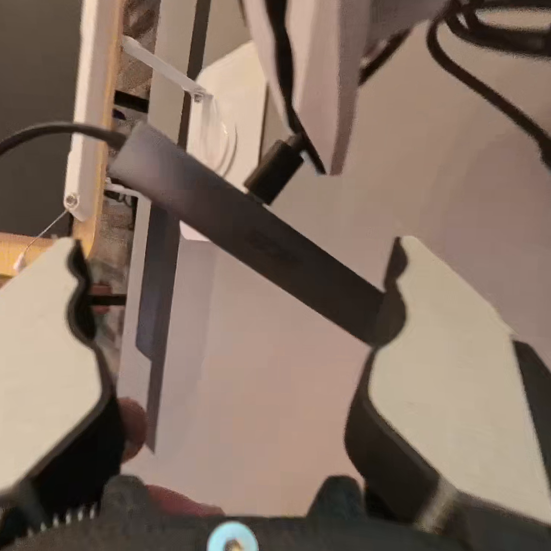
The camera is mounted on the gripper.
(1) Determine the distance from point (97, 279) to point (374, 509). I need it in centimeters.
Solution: Roughly 320.7 centimeters.
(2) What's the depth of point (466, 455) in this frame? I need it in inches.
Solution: Around 2.6 inches.
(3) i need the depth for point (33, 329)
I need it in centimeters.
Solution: Point (33, 329) sits about 8.2 centimeters away.
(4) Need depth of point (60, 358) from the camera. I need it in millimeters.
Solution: Roughly 76 millimeters.
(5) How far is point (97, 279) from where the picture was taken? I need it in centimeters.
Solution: 312.4 centimeters, roughly.
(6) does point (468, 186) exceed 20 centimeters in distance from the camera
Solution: yes
